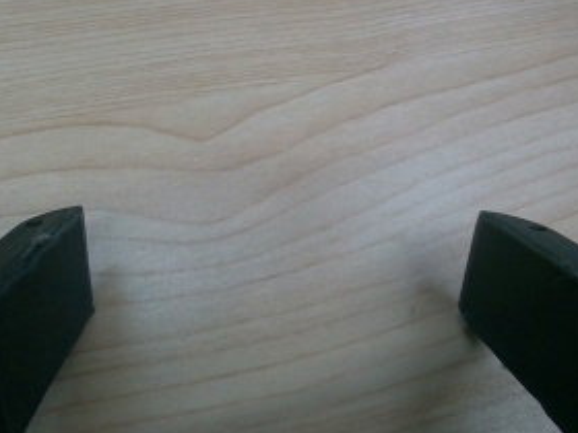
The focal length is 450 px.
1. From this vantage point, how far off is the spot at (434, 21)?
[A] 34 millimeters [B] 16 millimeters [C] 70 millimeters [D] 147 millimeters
D
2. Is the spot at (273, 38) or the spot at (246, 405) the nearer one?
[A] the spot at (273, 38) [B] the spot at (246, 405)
B
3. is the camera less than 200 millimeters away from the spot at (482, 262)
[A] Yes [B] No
A
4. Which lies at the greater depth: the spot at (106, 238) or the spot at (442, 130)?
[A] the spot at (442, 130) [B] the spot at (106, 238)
A
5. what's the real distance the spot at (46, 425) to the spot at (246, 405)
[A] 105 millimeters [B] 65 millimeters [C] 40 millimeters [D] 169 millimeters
C
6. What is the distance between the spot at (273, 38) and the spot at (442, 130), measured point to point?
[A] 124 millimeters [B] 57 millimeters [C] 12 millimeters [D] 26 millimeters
B
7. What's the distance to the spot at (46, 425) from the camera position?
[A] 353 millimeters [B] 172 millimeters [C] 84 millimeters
C
